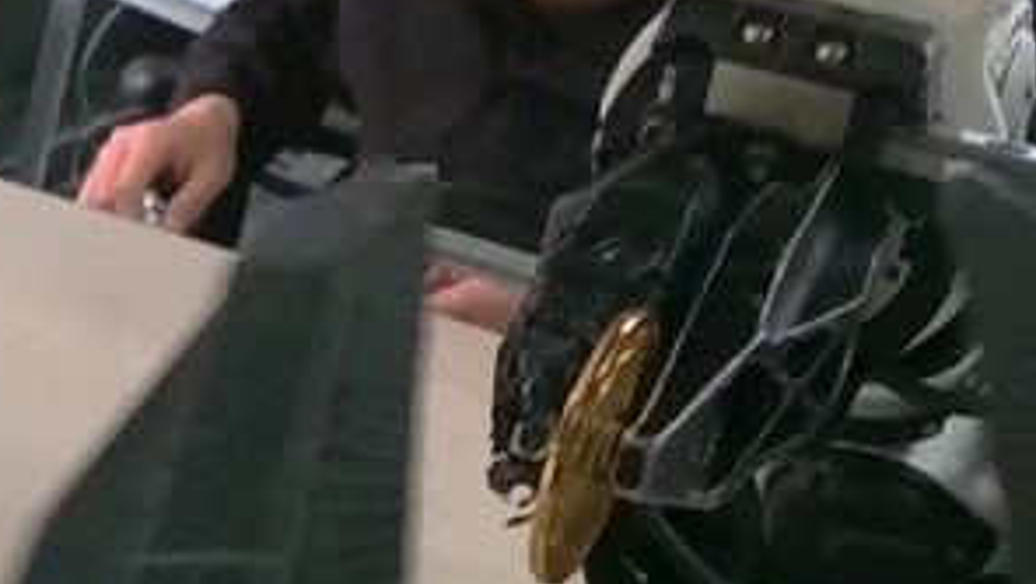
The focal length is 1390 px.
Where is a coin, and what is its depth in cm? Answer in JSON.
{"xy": [589, 438], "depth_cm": 13.5}
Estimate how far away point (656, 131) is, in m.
0.193
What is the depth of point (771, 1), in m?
0.200
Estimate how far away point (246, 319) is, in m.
0.078
